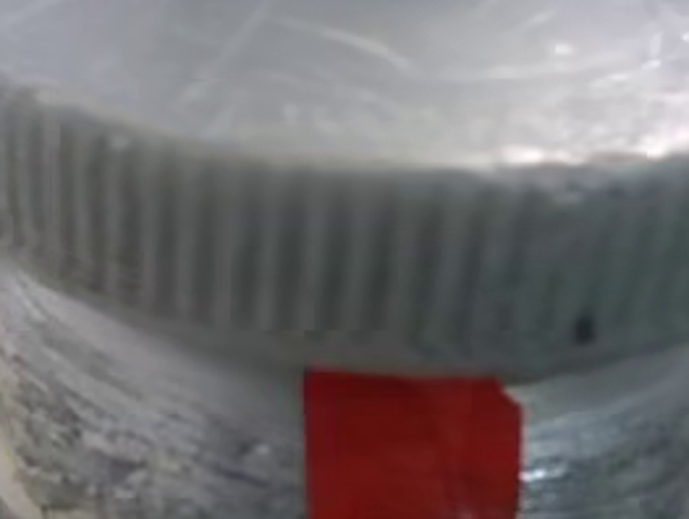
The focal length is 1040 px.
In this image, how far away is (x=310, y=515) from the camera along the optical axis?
52 millimetres

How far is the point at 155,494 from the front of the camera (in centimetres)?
5.3

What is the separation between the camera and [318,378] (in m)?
0.051

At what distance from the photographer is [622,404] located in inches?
2.17

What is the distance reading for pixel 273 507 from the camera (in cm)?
5.2

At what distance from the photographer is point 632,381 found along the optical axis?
0.182 feet

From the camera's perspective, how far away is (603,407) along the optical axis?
55 millimetres

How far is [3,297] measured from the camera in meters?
0.057

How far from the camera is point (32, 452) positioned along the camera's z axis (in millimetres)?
56
